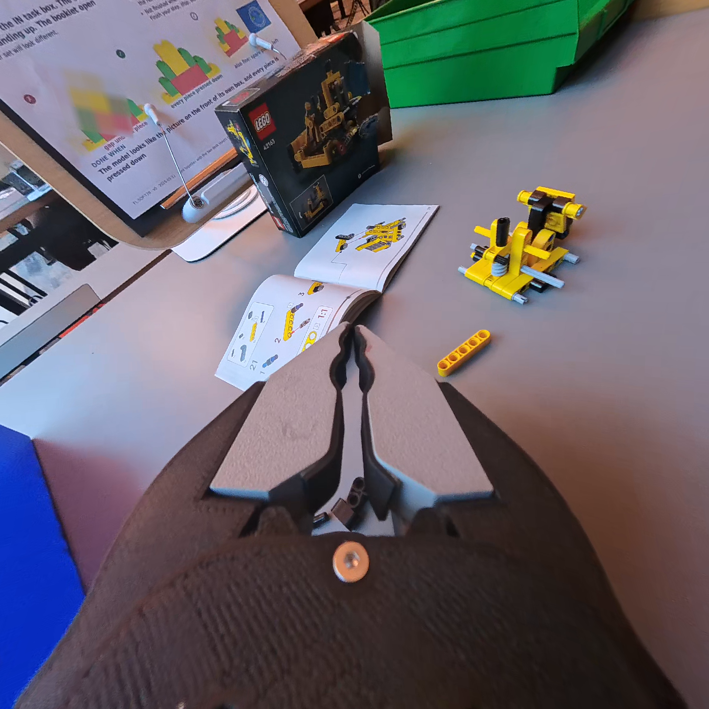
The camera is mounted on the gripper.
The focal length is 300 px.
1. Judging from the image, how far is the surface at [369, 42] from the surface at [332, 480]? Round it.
0.41 m
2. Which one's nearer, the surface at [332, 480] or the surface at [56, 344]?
The surface at [332, 480]
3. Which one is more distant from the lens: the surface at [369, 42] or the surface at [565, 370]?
The surface at [369, 42]
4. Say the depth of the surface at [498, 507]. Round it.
0.06 m
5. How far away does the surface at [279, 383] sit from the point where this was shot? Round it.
0.09 m
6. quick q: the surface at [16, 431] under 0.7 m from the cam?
Yes
